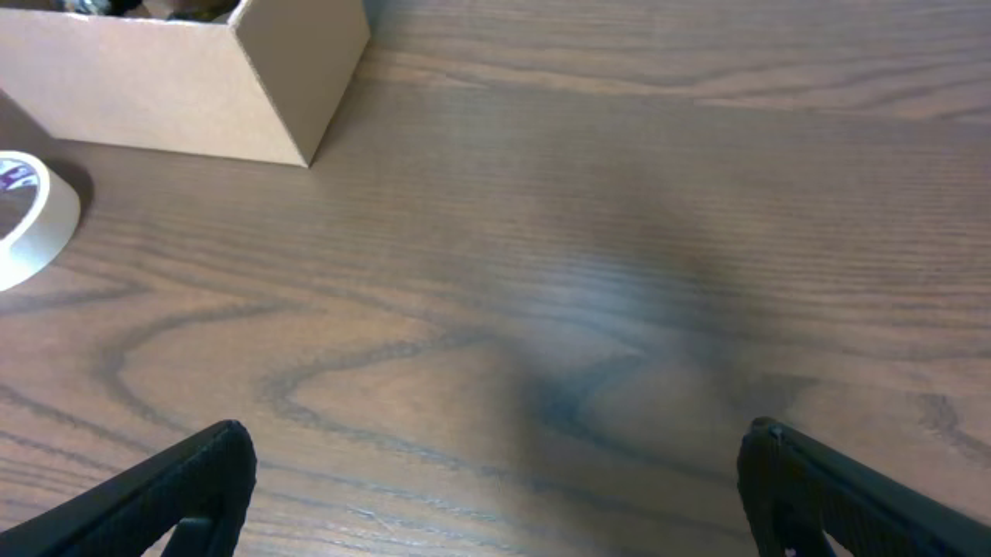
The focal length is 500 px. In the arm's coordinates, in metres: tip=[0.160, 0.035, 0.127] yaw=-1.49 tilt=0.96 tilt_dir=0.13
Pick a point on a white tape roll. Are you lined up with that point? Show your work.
White tape roll: pixel (36, 240)
Spot straight below the gripper: (512, 522)
Error right in the picture ≈ -0.271 m
Error up in the picture ≈ 0.141 m
Picture right, in the arm's axes = (cos(yaw), sin(yaw)) = (cos(-1.49), sin(-1.49)) = (0.081, -0.997)
Picture up, in the arm's axes = (-sin(yaw), cos(yaw)) = (0.997, 0.081)
Move = error right × picture right + error up × picture up = -0.271 × (0.081, -0.997) + 0.141 × (0.997, 0.081) = (0.119, 0.282) m
Target = tip + move = (0.160, 0.035) + (0.119, 0.282) = (0.279, 0.317) m
Distance to move = √(0.119² + 0.282²) = 0.306 m
Lined up (within 0.02 m)? 0.306 ≥ 0.02, so no
